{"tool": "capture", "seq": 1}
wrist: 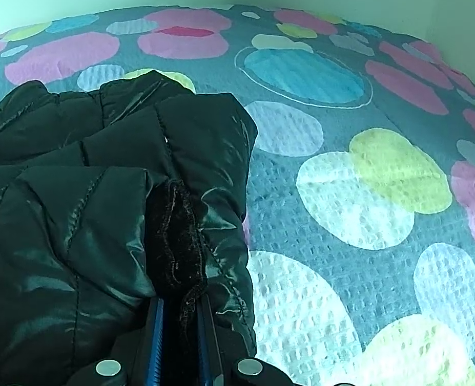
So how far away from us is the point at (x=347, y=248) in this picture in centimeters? 17.5
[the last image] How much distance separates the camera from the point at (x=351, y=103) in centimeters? 30.7
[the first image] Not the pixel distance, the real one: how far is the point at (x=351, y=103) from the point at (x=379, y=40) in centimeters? 37.4
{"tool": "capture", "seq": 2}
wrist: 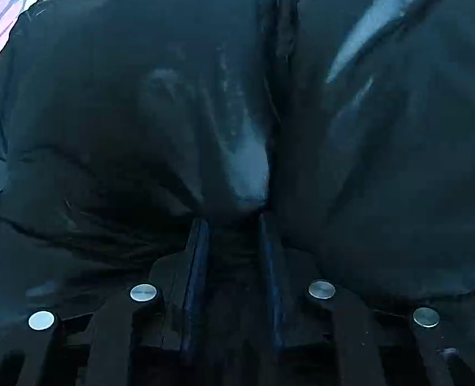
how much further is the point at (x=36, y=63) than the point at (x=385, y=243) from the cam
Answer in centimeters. 4.3
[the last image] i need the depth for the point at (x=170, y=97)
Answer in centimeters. 11.3
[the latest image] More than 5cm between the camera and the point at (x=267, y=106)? Yep
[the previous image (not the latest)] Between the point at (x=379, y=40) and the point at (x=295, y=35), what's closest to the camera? point at (x=295, y=35)
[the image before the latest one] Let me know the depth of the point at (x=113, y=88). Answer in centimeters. 21.5
